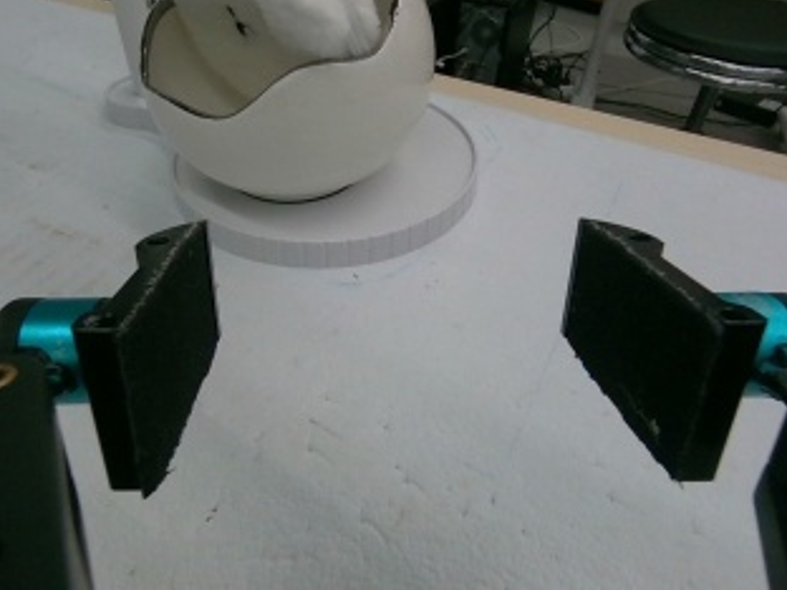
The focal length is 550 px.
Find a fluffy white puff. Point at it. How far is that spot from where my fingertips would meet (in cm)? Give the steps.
Where the fingertips would meet: at (390, 329), depth ≈ 11.2 cm
Fluffy white puff: at (319, 16), depth ≈ 18.6 cm
Ahead = object depth - fingertip depth = 18.6 - 11.2 = 7.4 cm
Right of the fingertips ≈ -1.8 cm
Down from the fingertips ≈ -10.1 cm
Straight-line distance = √(ahead² + right² + down²) = √(7.4² + (-1.8)² + (-10.1)²) = 12.6 cm
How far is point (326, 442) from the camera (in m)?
0.19
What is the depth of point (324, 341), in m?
0.22
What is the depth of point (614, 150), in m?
0.33
